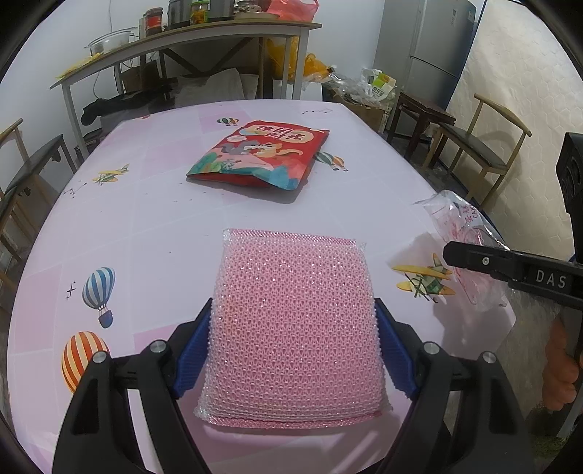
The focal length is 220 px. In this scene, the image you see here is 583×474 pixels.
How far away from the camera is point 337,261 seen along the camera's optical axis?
0.370 ft

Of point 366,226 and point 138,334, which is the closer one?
point 138,334

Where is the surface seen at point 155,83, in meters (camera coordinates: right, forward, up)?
(-1.034, 1.129, 1.221)

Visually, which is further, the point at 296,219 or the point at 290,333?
the point at 296,219

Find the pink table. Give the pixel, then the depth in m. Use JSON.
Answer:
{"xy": [146, 218], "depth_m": 0.184}

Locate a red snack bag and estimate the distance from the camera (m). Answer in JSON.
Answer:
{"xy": [261, 152], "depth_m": 0.230}

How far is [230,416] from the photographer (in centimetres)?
6.5

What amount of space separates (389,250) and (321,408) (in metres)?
0.148

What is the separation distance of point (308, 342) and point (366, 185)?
0.209m

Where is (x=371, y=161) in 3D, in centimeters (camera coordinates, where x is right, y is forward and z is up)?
(11.3, 28.7, 11.7)

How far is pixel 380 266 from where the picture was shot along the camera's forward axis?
0.561 feet

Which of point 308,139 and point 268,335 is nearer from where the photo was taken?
point 268,335

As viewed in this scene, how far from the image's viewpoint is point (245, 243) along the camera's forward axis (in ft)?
0.373

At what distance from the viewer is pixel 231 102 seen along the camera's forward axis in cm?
43.2

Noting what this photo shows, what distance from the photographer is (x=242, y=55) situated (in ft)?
3.717

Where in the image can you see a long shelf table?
[182,40]

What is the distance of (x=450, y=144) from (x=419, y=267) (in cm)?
166.6

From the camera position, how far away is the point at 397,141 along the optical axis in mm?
1469

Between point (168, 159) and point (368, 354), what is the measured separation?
30.9cm

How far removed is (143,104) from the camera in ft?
2.348
